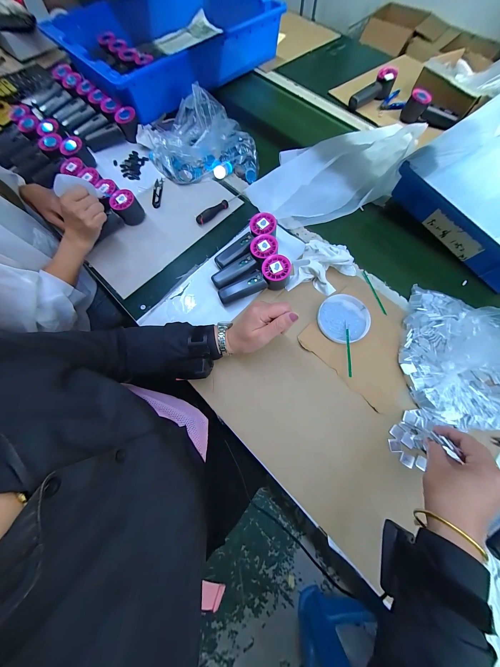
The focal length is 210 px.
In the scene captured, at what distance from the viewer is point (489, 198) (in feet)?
1.784

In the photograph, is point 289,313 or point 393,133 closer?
point 289,313

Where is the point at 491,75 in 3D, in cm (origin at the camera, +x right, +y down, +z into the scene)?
(68.6, -73.2, 60.9)

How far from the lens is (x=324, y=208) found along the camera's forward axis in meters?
0.536

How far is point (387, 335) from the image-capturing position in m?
0.432

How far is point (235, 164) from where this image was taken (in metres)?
0.565

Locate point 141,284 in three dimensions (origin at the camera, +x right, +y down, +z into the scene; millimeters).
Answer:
(-244, -110, 481)

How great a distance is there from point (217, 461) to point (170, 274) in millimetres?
431

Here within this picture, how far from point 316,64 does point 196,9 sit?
0.517 meters

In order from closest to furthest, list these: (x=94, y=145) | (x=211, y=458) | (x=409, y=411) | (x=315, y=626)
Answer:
(x=409, y=411)
(x=211, y=458)
(x=94, y=145)
(x=315, y=626)

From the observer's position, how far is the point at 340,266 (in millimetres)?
474

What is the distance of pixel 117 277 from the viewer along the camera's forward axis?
1.591 feet

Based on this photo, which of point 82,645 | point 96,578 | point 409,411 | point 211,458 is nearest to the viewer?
point 82,645

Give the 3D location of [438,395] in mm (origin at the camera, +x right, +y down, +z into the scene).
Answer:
(327, 107, 372)

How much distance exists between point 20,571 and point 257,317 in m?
0.286

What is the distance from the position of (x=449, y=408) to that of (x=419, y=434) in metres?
0.066

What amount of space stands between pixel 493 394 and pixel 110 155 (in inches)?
41.42

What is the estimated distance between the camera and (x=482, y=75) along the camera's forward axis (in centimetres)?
62.4

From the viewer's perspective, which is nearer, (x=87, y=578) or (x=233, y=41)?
(x=87, y=578)

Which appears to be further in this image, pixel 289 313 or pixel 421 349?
pixel 421 349

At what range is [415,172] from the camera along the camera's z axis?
0.471 meters

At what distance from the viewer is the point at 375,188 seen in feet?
1.737

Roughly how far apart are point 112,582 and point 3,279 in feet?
1.515
